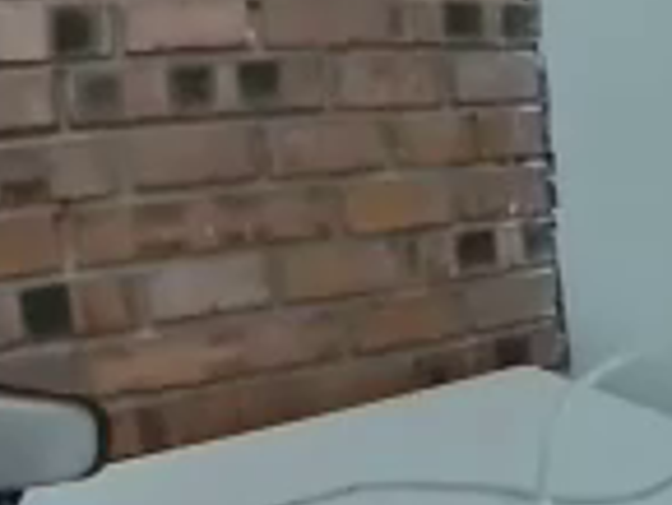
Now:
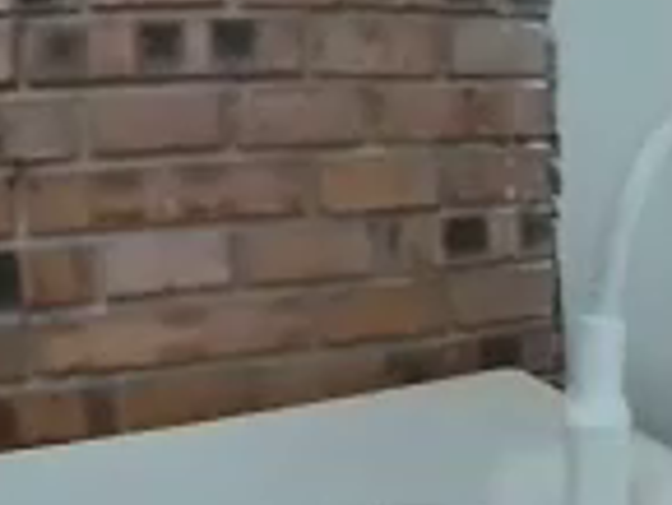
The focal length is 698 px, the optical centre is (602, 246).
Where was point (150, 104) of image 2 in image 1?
[185, 141]
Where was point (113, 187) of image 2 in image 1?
[155, 219]
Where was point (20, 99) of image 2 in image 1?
[62, 141]
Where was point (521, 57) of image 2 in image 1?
[516, 84]
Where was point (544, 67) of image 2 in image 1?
[537, 92]
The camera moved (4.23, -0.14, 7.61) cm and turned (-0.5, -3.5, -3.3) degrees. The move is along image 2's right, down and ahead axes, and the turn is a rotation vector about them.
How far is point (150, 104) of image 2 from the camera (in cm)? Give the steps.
In image 1: (185, 141)
Lens distortion: too large to triangulate
Estimated depth: about 51.8 cm
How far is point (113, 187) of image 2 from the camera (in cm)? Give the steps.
In image 1: (155, 219)
Lens distortion: too large to triangulate
Estimated depth: about 51.1 cm
